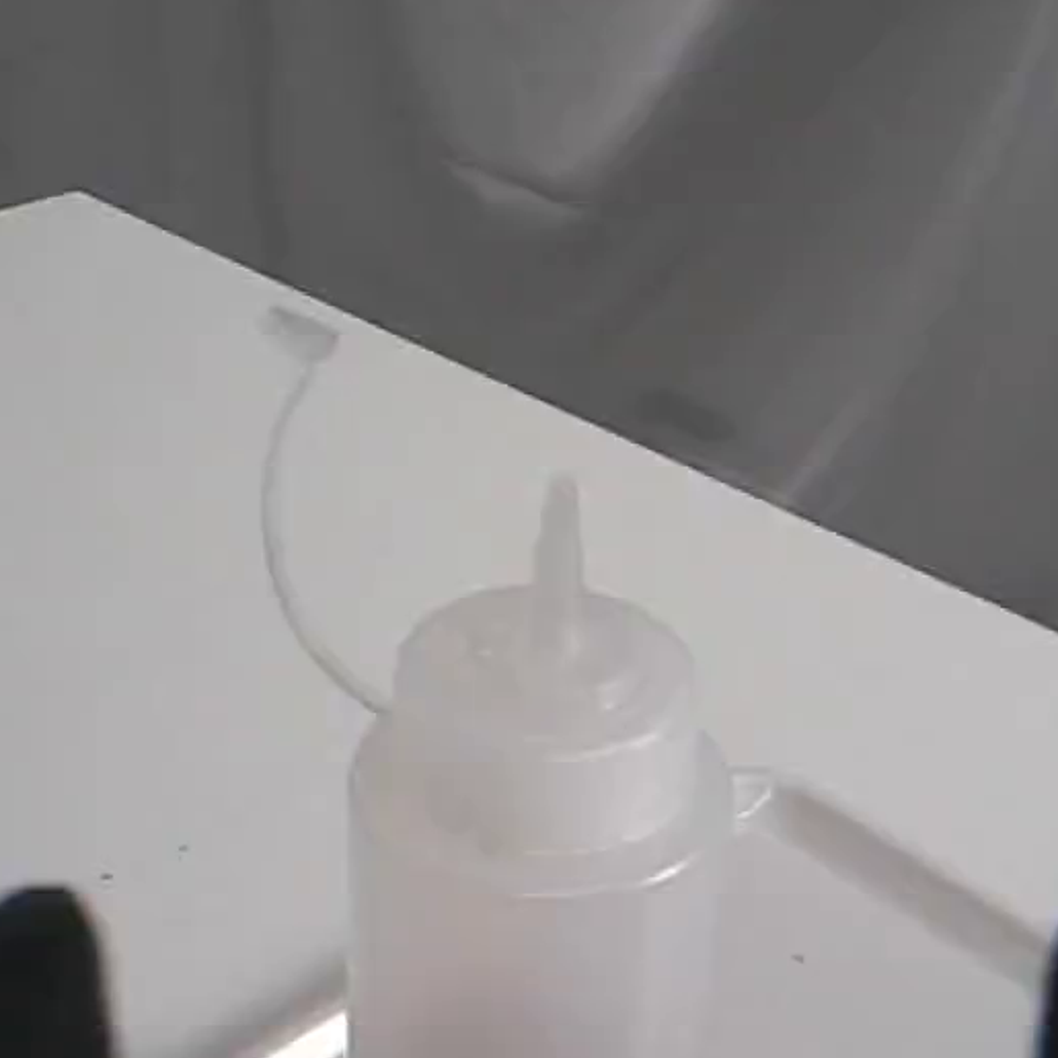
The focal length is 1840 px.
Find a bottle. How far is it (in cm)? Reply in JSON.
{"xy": [543, 779], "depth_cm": 30.3}
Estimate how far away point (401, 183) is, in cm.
164.1
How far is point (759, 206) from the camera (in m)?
1.396
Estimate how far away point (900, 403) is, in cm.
136.2
